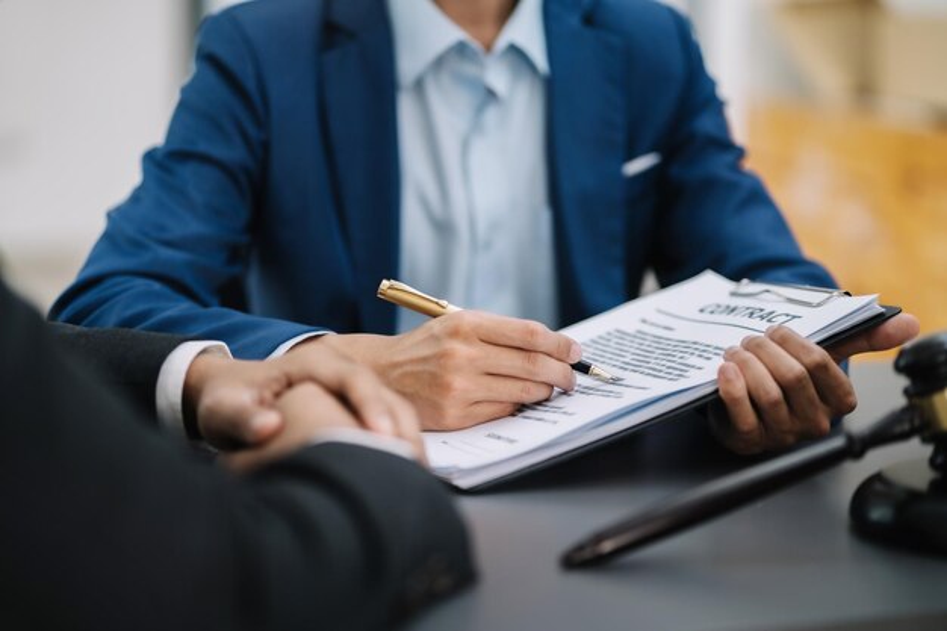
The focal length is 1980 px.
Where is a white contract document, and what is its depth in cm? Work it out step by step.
Pixel: (646, 371)
Endpoints: (433, 466), (873, 298)
Span in the image = √((873 − 433)² + (466 − 298)²) = 471 px
Physical span ≈ 24.6 cm
Depth = focal length × physical span ÷ span in the image = 1980 × 24.6 ÷ 471 = 103.4 cm
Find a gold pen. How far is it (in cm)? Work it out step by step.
Pixel: (445, 307)
Endpoints: (378, 286), (617, 380)
Span in the image = √((617 − 378)² + (380 − 286)²) = 257 px
Physical span ≈ 14.1 cm
Depth = focal length × physical span ÷ span in the image = 1980 × 14.1 ÷ 257 = 108.6 cm
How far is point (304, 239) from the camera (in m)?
1.366
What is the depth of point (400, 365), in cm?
105.6
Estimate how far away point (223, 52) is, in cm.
136.4
